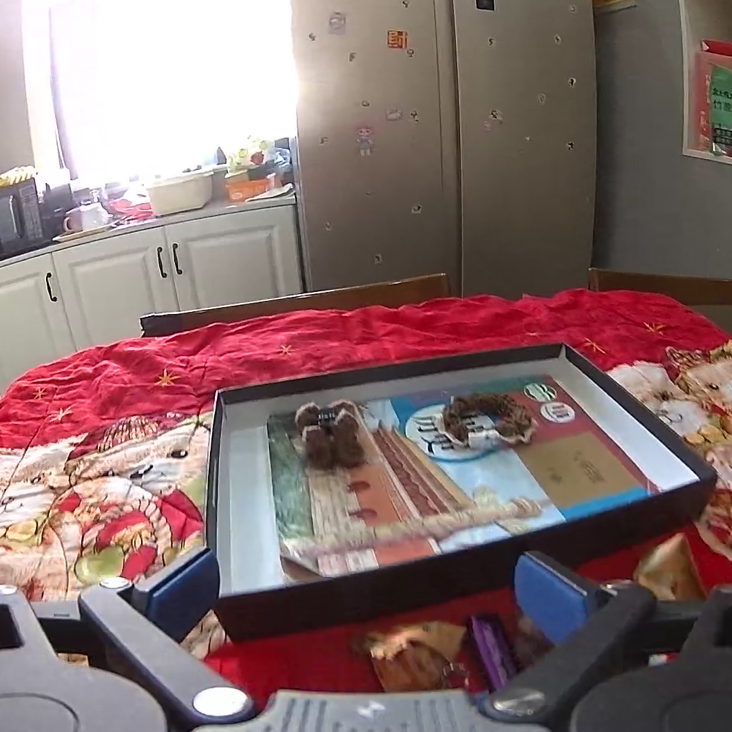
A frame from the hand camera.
- If the image were flipped top-to-bottom, would the purple lighter lie to the right or left of the brown fuzzy hair clip?
- right
- After the purple lighter and the brown fuzzy hair clip trade places, the brown fuzzy hair clip ends up on which side of where it started in the image, left or right?
- right
- Would the camera flash's light be weaker by the time it reached the brown fuzzy hair clip than at the purple lighter?
- yes
- To get the brown fuzzy hair clip sharp after focusing on the purple lighter, would the focus have to move closer in?
- no
